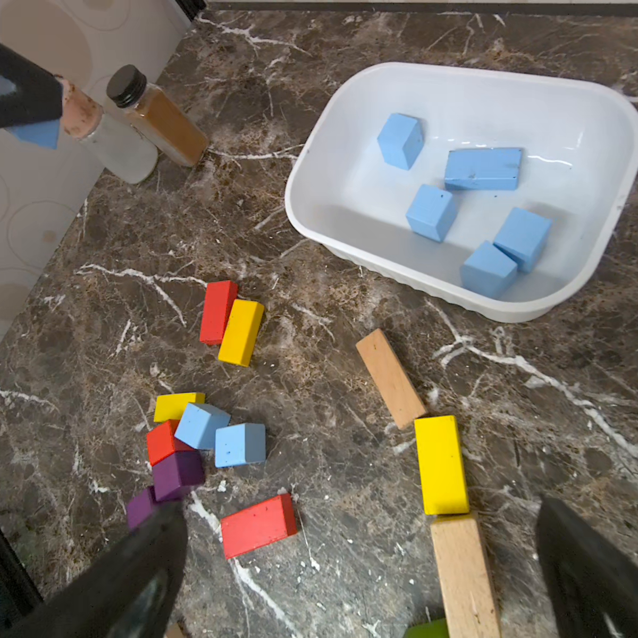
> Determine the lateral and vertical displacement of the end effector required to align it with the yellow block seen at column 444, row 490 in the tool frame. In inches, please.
right 2.3 in and down 4.9 in
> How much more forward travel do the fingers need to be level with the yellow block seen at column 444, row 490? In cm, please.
11.0 cm
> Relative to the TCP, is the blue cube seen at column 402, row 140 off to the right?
yep
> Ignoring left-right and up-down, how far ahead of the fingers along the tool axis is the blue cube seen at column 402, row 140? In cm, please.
29.5 cm
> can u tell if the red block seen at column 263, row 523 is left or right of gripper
left
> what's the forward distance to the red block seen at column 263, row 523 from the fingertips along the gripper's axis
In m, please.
0.123 m
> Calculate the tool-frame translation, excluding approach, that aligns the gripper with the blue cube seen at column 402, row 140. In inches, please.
right 1.4 in and up 3.0 in
